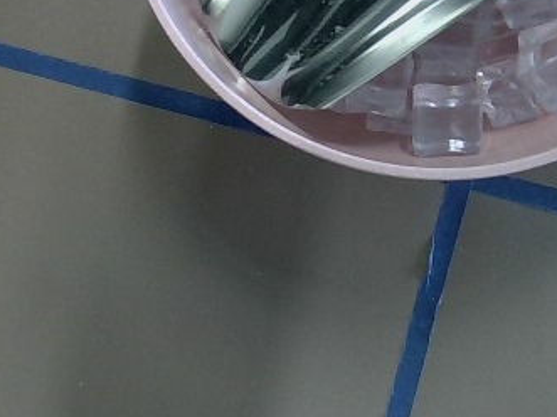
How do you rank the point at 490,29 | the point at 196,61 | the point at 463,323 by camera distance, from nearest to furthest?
the point at 196,61 → the point at 490,29 → the point at 463,323

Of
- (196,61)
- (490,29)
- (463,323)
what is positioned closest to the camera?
(196,61)

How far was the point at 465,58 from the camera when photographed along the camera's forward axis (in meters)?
0.285

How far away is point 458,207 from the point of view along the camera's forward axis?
1.078ft

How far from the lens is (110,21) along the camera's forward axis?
0.341m

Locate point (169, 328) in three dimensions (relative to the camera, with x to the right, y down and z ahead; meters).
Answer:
(-0.047, 0.051, 0.333)

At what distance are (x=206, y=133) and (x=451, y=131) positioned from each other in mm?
108

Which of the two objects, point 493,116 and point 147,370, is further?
point 147,370

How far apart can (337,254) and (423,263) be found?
36mm

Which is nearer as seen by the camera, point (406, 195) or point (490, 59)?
point (490, 59)

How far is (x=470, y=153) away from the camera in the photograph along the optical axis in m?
0.277

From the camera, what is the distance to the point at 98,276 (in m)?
0.336

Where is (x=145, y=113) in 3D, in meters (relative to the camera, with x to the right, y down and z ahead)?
(-0.058, -0.041, 0.338)

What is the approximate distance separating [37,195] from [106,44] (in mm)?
73

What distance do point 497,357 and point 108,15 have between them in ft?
0.728

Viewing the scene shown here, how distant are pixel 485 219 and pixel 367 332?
0.225ft

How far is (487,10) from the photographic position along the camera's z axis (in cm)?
28.3

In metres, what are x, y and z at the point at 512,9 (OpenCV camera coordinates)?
(0.086, -0.073, 0.285)

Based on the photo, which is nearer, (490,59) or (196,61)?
(196,61)

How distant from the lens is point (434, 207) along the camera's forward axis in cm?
32.9

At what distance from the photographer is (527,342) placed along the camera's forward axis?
32.5cm

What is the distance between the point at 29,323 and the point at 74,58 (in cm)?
11.7

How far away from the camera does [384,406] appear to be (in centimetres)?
32.7
